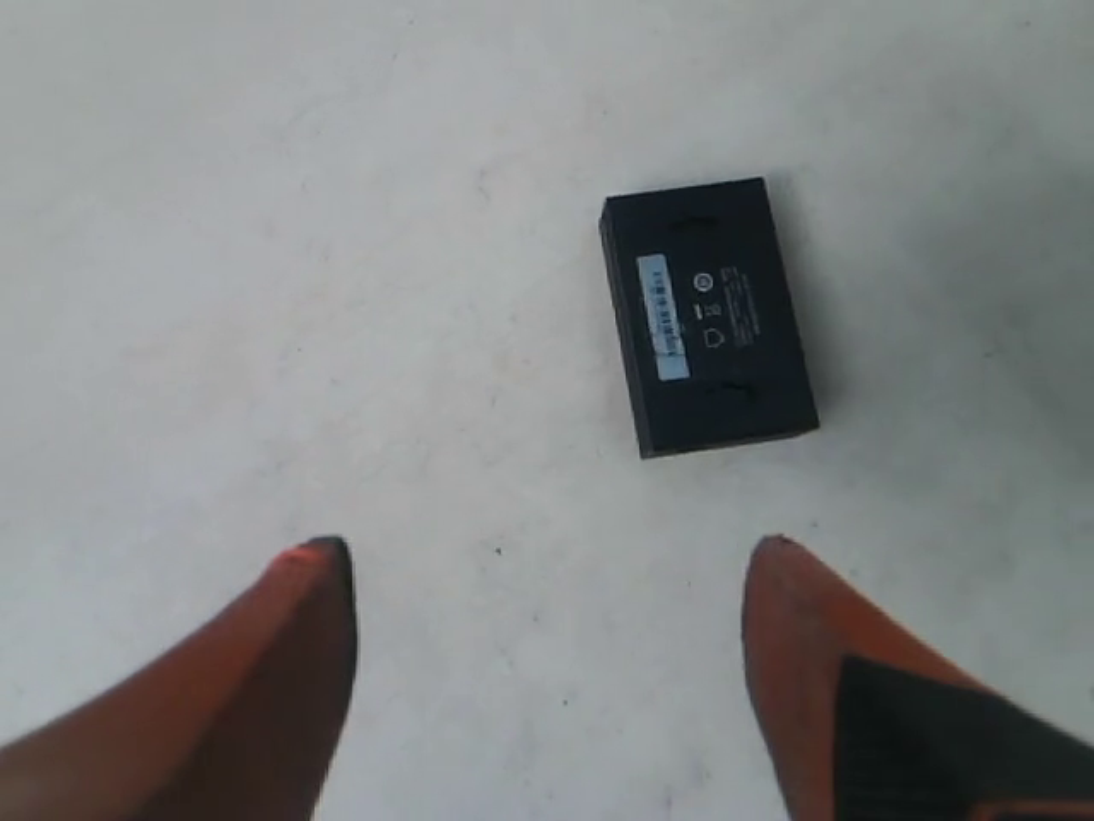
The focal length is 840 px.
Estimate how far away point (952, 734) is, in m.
0.072
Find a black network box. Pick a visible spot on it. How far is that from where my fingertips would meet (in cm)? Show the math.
Where the fingertips would meet: pixel (557, 596), depth ≈ 12.0 cm
Black network box: pixel (701, 295), depth ≈ 26.1 cm
Ahead = object depth − fingertip depth = 26.1 − 12.0 = 14.1 cm
Right of the fingertips ≈ 4.7 cm
Down from the fingertips ≈ -5.6 cm
Distance = √(ahead² + right² + down²) = √(14.1² + 4.7² + (-5.6)²) = 15.9 cm
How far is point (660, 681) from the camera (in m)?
0.257
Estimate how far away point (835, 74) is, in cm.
30.5
